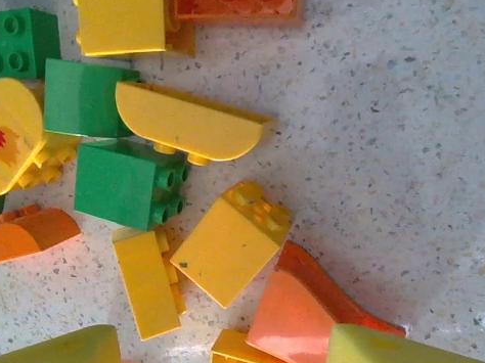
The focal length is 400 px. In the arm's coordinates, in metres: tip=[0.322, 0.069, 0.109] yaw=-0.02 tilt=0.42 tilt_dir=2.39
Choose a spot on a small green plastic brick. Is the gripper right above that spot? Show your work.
Small green plastic brick: at (79, 89)
Spot straight below the gripper: (276, 252)
Gap right in the picture ≈ -0.087 m
Gap up in the picture ≈ 0.066 m
Picture right, in the arm's axes = (cos(yaw), sin(yaw)) = (cos(-0.02), sin(-0.02)) = (1.000, -0.020)
Picture up, in the arm's axes = (-sin(yaw), cos(yaw)) = (0.020, 1.000)
Move = gap right × picture right + gap up × picture up = -0.087 × (1.000, -0.020) + 0.066 × (0.020, 1.000) = (-0.086, 0.068) m
Goal = tip + move = (0.322, 0.069) + (-0.086, 0.068) = (0.236, 0.137) m
Length of the move = √((-0.086)² + 0.068²) = 0.110 m
Lined up (within 0.02 m)? 0.110 ≥ 0.02, so no
